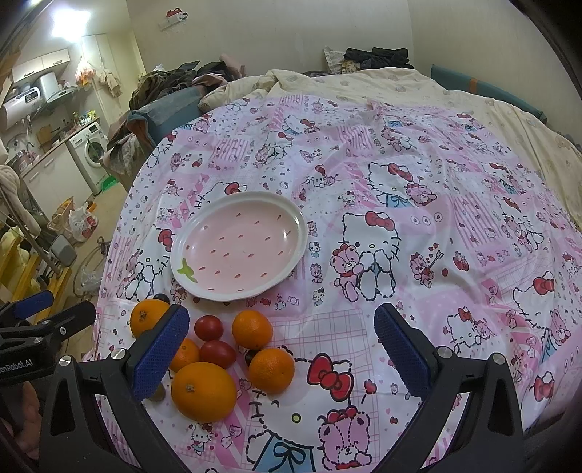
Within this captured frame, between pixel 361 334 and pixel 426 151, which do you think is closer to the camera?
pixel 361 334

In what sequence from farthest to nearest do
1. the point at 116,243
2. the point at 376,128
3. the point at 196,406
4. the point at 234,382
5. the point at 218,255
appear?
1. the point at 376,128
2. the point at 116,243
3. the point at 218,255
4. the point at 234,382
5. the point at 196,406

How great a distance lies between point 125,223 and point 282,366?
43.0cm

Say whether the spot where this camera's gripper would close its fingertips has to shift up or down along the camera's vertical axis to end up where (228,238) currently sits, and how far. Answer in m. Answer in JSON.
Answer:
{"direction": "up", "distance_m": 0.042}

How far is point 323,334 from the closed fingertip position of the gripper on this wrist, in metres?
0.108

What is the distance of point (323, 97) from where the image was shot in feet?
2.322

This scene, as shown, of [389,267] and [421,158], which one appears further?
[421,158]

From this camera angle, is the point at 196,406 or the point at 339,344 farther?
the point at 339,344

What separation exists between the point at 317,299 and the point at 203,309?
5.48 inches

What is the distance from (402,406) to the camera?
0.449 feet

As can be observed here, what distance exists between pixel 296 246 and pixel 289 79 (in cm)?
88.5

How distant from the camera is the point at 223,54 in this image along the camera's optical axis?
1054mm

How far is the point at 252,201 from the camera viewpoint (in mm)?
363

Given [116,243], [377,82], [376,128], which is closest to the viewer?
[116,243]

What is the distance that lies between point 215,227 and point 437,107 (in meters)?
0.952

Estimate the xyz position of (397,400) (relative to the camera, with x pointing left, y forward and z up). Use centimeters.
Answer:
(-10.2, 14.2, -13.9)

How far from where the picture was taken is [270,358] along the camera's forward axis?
17.9cm

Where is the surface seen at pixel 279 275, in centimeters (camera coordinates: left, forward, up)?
(0.3, 25.6, -3.8)

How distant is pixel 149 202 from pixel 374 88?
1.120m

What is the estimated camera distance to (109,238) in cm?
126.4

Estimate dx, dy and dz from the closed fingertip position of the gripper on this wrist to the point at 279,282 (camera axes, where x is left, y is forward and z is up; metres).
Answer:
(0.005, 0.116, -0.008)

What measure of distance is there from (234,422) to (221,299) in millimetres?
135

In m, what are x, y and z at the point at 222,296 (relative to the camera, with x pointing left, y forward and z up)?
(0.069, 0.245, -0.061)

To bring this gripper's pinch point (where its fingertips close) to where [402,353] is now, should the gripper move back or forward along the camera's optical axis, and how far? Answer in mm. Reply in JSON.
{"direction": "back", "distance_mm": 55}

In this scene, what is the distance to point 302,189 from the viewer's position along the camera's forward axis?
0.375 meters

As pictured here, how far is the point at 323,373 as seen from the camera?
0.605 feet

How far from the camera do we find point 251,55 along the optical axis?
3.662ft
